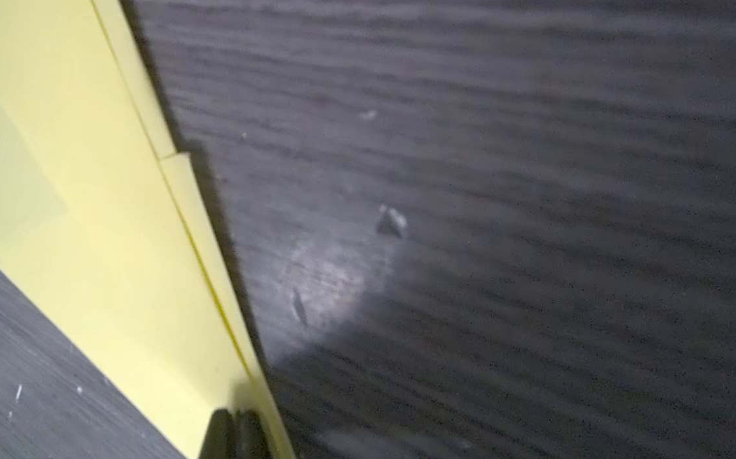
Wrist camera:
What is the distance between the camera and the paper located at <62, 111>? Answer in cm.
8 centimetres

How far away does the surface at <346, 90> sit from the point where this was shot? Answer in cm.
7 centimetres

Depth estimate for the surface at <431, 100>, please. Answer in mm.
64 millimetres

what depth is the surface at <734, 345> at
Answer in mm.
64 millimetres

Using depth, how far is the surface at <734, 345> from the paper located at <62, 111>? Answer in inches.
4 inches

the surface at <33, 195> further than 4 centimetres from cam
Yes

